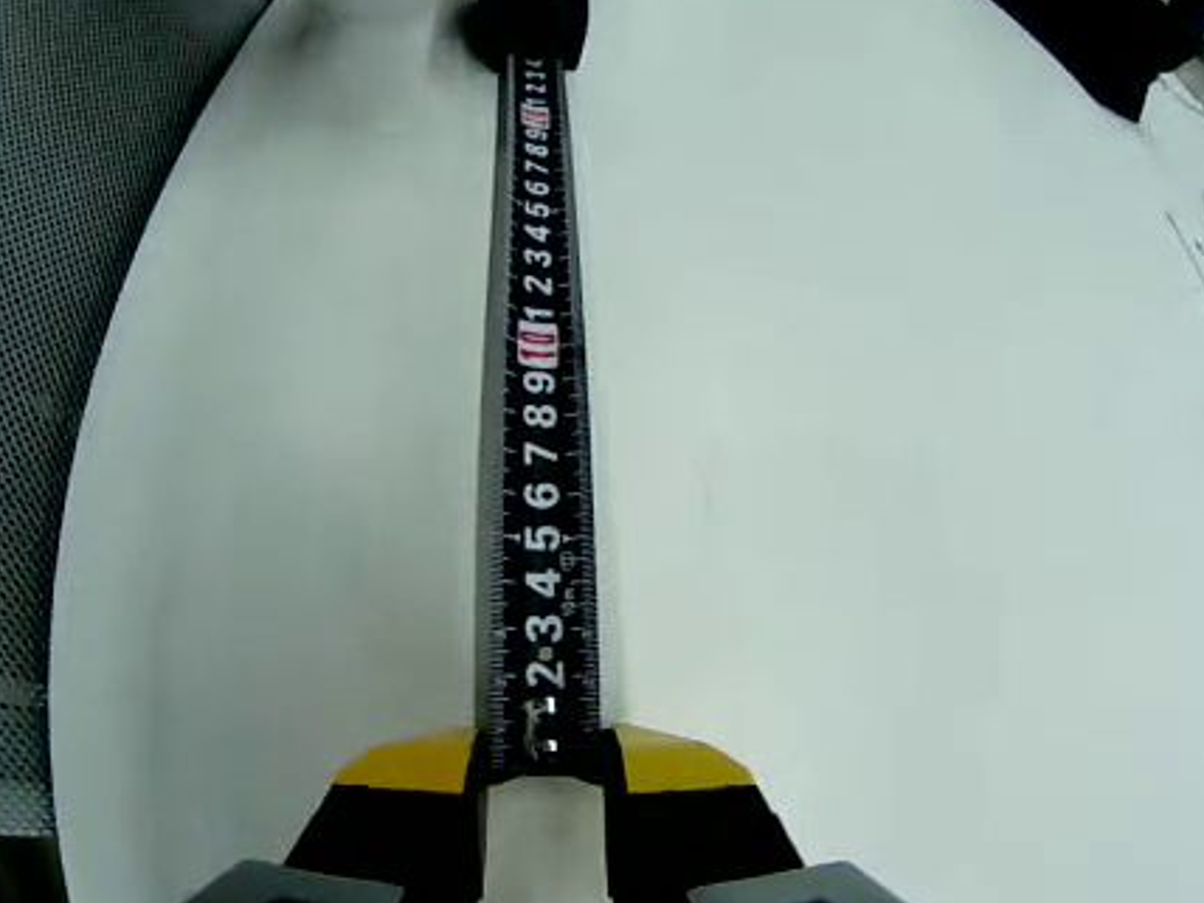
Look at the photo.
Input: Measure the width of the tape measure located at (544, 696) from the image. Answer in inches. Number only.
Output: 0.9
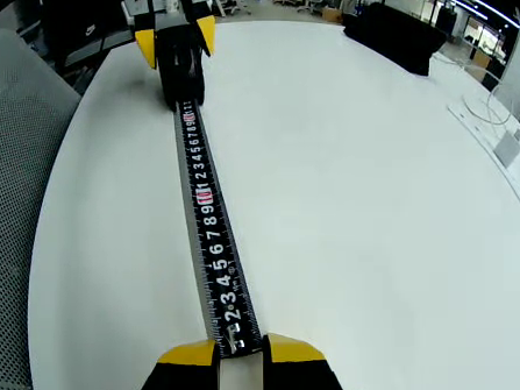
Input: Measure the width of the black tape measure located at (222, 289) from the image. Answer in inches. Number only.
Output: 1.0
